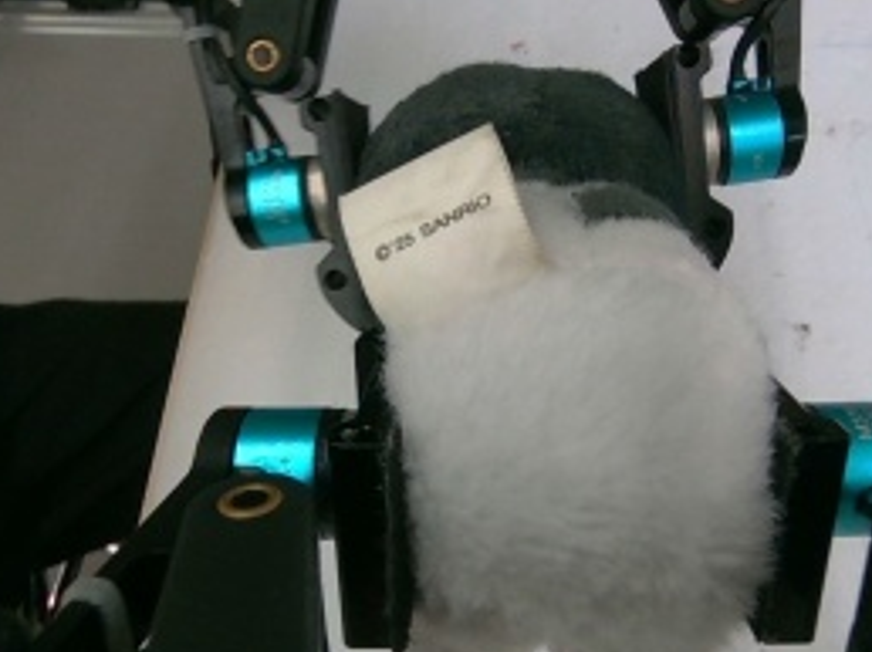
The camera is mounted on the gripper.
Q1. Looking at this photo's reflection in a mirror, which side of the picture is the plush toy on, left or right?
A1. left

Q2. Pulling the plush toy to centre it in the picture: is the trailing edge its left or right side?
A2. right

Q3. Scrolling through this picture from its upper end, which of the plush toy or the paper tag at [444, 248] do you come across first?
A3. the paper tag

